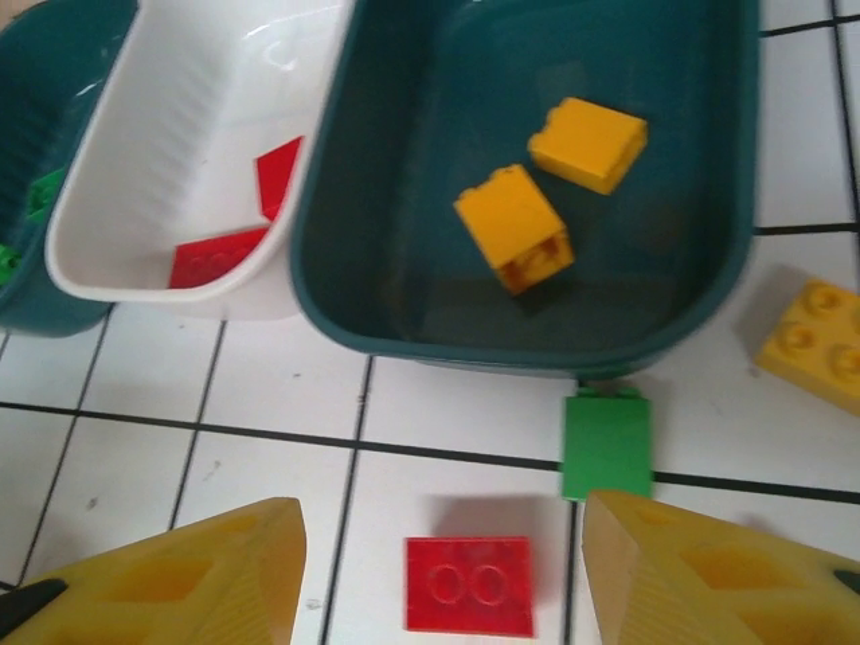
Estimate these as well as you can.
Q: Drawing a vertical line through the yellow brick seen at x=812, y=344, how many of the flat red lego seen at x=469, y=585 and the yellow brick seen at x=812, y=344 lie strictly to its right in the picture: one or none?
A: none
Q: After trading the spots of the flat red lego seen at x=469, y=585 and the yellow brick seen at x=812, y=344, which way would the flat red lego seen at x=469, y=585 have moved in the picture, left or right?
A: right
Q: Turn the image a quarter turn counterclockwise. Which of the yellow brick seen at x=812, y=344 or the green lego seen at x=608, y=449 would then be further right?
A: the green lego
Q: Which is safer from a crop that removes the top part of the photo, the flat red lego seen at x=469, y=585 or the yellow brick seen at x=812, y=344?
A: the flat red lego
